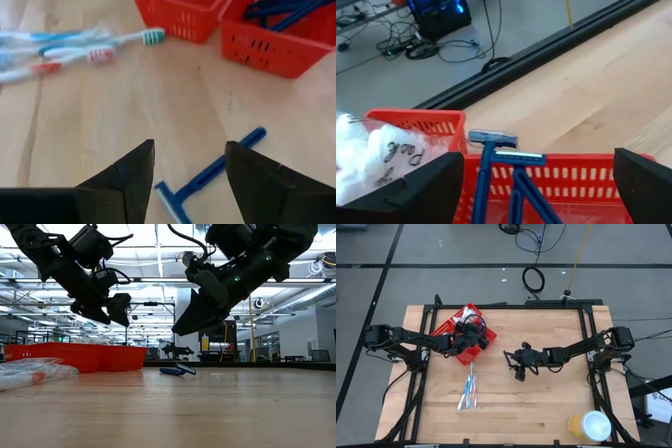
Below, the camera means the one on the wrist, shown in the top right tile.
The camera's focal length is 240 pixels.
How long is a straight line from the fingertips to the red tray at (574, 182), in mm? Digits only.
96
